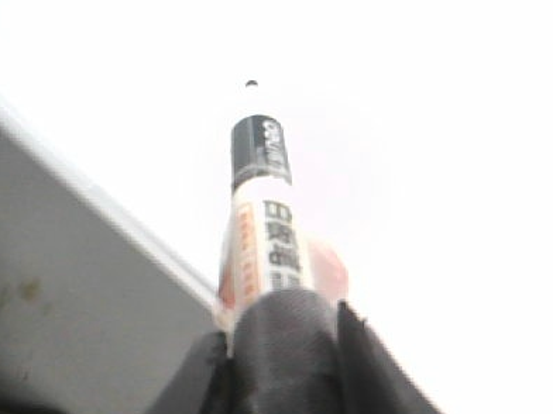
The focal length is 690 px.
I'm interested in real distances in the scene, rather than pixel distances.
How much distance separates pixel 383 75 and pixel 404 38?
2.2 cm

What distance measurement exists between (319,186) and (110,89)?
16.1cm

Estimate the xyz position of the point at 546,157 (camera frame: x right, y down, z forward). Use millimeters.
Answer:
(121, -22, 312)

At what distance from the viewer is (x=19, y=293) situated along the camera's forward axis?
119.0cm

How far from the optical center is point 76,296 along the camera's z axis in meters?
1.188

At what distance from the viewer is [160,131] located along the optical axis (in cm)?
44.5

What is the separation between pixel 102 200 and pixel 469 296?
272 millimetres

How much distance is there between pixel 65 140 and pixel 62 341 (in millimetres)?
740

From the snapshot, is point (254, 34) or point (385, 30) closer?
point (385, 30)

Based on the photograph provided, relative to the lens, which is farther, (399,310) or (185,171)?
(185,171)

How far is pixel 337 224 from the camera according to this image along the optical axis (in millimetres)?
395

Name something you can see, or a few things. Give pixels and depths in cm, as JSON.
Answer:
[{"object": "marker", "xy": [263, 223], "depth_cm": 13.7}]

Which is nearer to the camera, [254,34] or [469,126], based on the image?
[469,126]

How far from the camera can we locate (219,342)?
0.354 feet

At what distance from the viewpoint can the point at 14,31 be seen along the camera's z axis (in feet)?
1.586

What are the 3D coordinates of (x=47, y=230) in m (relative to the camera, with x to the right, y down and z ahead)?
(-0.404, 0.041, 1.229)

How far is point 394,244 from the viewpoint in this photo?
1.241 feet

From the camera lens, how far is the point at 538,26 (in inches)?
11.50
